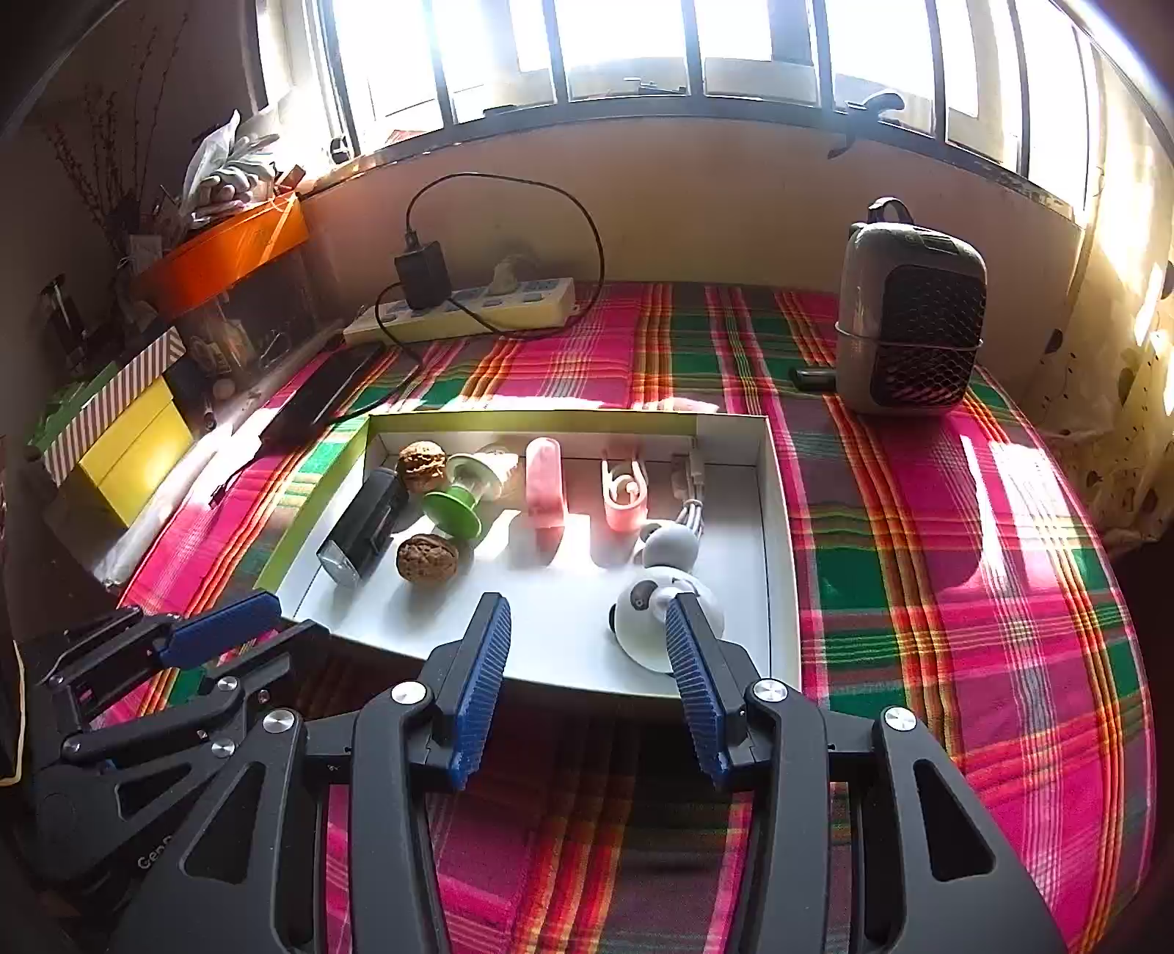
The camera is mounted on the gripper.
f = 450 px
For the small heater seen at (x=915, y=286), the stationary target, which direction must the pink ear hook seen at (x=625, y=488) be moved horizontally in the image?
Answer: Right
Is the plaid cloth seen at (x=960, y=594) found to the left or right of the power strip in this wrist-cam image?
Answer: Right
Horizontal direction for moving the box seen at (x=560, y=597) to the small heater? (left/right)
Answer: Right
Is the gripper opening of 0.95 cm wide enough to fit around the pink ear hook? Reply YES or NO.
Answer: NO
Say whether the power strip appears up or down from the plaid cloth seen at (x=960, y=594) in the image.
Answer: Up
